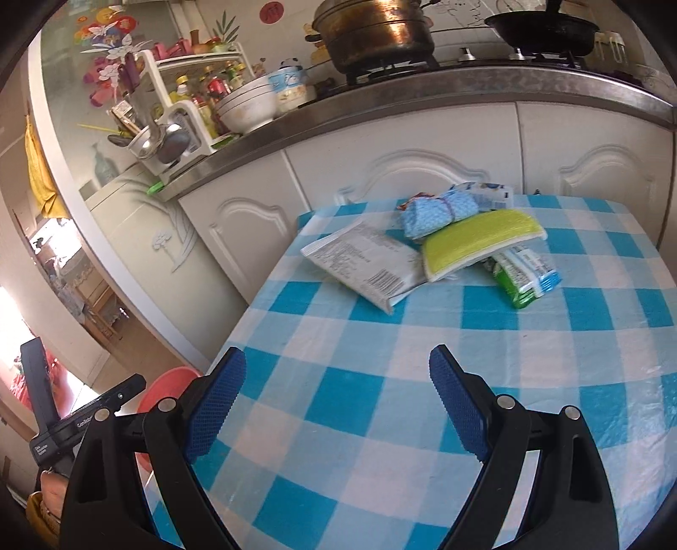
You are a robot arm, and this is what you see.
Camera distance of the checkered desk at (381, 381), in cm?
Estimated at 20.6 cm.

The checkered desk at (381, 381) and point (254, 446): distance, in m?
Around 0.129 m.

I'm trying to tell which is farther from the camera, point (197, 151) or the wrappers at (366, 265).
Looks like point (197, 151).

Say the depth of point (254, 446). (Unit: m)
Roughly 0.188 m from the viewpoint.

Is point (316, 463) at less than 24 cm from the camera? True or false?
True

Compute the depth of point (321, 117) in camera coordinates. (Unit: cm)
Maybe 35.2 cm.

